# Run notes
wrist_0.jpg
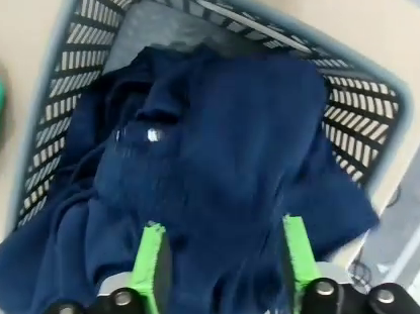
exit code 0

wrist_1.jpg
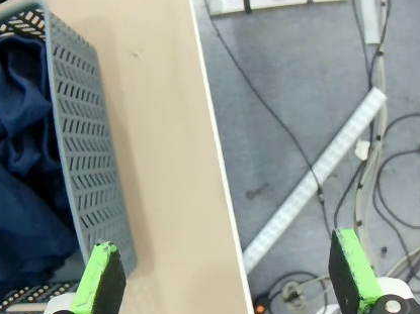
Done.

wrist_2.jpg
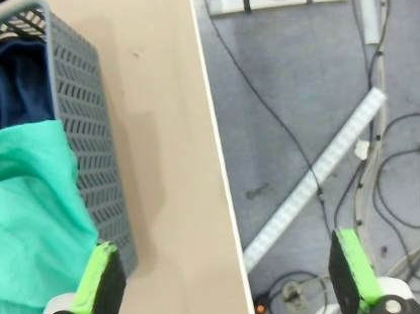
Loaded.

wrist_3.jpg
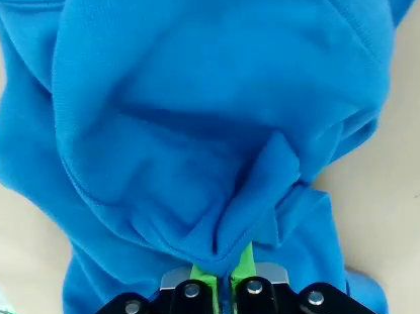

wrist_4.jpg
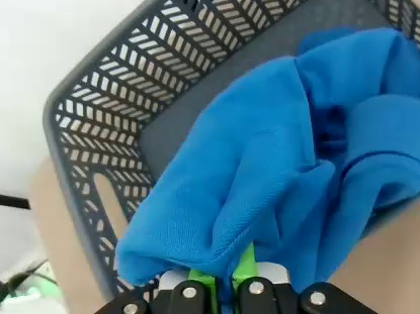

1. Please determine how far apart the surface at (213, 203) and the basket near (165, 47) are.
Approx. 21.0 centimeters.
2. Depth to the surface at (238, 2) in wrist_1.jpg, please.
Approx. 124.1 centimeters.
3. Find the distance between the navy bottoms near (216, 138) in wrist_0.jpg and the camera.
Approx. 17.8 centimeters.
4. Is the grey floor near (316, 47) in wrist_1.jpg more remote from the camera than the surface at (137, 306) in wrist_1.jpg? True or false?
True.
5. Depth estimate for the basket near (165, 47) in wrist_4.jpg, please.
Approx. 31.4 centimeters.
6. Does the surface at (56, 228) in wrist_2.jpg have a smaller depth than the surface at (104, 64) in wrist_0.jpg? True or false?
True.
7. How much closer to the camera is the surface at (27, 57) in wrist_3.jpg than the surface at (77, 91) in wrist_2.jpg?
21.9 centimeters.
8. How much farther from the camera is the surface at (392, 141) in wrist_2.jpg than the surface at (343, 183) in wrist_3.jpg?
103.4 centimeters.
